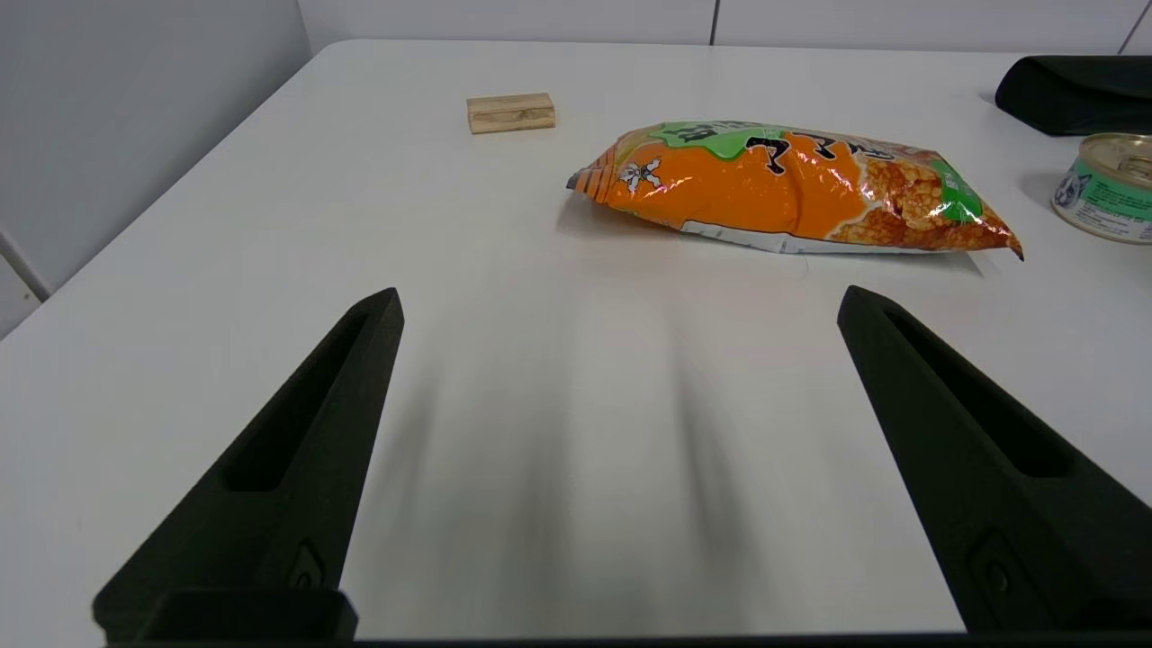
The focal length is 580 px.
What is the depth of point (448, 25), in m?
0.57
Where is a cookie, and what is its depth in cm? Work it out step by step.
Location: (792, 190)
Edge pixels: (588, 164), (1002, 218)
Size in pixels = sqrt((1002 - 588)^2 + (218 - 164)^2) = 418 px
True size: about 20.3 cm
Distance = focal length * true size / size in pixels = 580 * 20.3 / 418 = 28.2 cm
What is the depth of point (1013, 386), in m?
0.24
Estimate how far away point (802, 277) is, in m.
0.29
